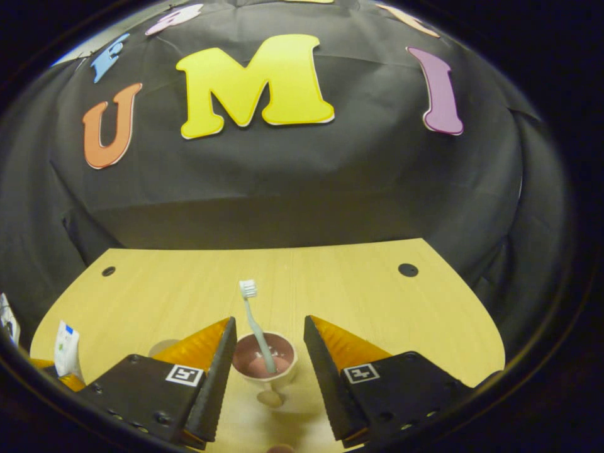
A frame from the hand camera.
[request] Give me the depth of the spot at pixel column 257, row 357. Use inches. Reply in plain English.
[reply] The z-distance from the camera to the spot at pixel column 257, row 357 is 8.3 inches.
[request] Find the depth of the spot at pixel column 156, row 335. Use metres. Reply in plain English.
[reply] The spot at pixel column 156, row 335 sits 0.244 metres from the camera.
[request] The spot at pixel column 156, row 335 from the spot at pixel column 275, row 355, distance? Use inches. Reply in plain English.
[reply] Measured point to point, the spot at pixel column 156, row 335 and the spot at pixel column 275, row 355 are 9.4 inches apart.
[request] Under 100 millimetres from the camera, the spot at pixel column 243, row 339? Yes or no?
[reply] no
